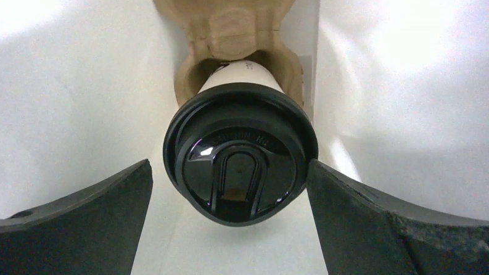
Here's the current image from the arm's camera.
### The black lid is how far from the camera? Answer in mm.
132

